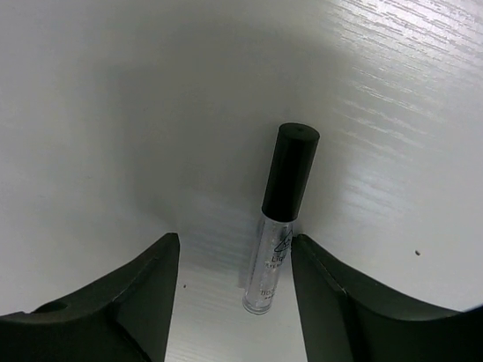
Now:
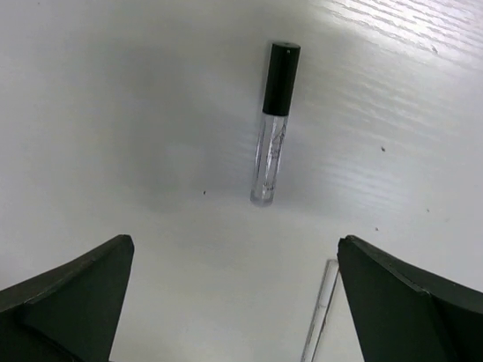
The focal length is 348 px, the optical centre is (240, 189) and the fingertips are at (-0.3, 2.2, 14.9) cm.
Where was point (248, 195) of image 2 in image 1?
[240, 298]
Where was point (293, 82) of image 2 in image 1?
[306, 179]
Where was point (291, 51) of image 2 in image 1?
[304, 144]
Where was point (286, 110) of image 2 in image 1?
[294, 215]
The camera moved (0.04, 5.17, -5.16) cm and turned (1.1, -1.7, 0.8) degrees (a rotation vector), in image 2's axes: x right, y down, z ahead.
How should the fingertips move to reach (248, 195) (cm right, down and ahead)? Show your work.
Same point in image 1: (240, 298)
Lens distortion: small
Without the rotation = (240, 298) rotated by (-1.1, 1.7, -0.8) degrees = (252, 305)
Parallax in y = 305 − 195 = 110 px
Pixels from centre = 305 − 189 = 116 px
Depth = (focal length × move down − pixels from centre × move ahead) / parallax = (348 × 5.17 − 116 × (-5.16)) / 110 = (1799.16 − (-598.56)) / 110 = 2397.72 / 110 = 21.8 cm
Right of the camera = (x − centre x) × depth / focal length = (248 − 240) × 21.8 / 348 = 0.5 cm
Down from the camera = (y − centre y) × depth / focal length = (195 − 189) × 21.8 / 348 = 0.4 cm
Offset = (right, down, depth) − fingertips = (0.5, 0.4, 21.8) − (-0.3, 2.2, 14.9) = (0.8, -1.8, 6.9) cm
Between the fingers? no
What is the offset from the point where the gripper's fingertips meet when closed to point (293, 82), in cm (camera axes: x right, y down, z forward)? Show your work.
Same point in image 1: (306, 179)
Lens distortion: small
Without the rotation = (306, 179) rotated by (-1.1, 1.7, -0.8) degrees = (317, 185)
Parallax in y = 185 − 82 = 103 px
Pixels from centre = 185 − 189 = -4 px
Depth = (focal length × move down − pixels from centre × move ahead) / parallax = (348 × 5.17 − (-4) × (-5.16)) / 103 = (1799.16 − 20.64) / 103 = 1778.52 / 103 = 17.3 cm
Right of the camera = (x − centre x) × depth / focal length = (293 − 240) × 17.3 / 348 = 2.6 cm
Down from the camera = (y − centre y) × depth / focal length = (82 − 189) × 17.3 / 348 = -5.3 cm
Offset = (right, down, depth) − fingertips = (2.6, -5.3, 17.3) − (-0.3, 2.2, 14.9) = (2.9, -7.5, 2.4) cm
Between the fingers? no
